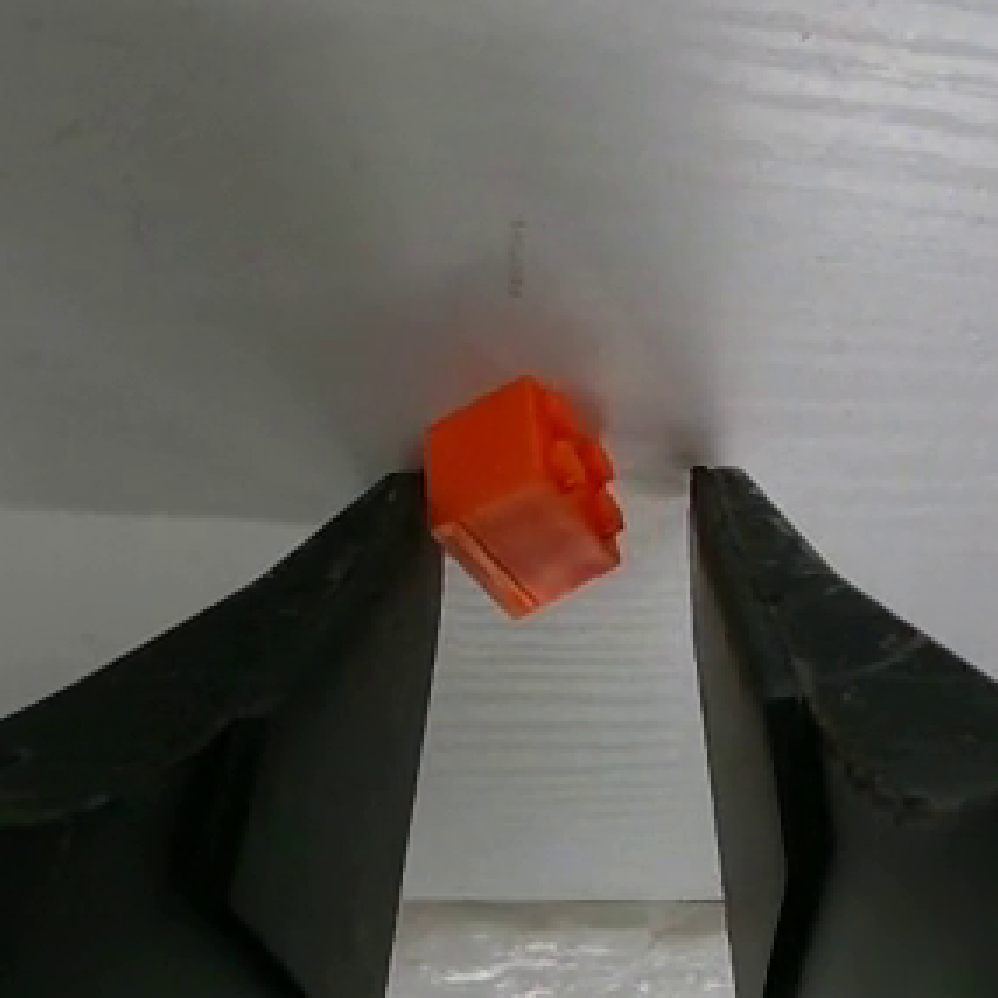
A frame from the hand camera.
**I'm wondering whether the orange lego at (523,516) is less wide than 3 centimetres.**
Yes

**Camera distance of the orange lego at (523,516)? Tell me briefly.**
From the viewpoint of this photo, the orange lego at (523,516) is 13.5 centimetres away.

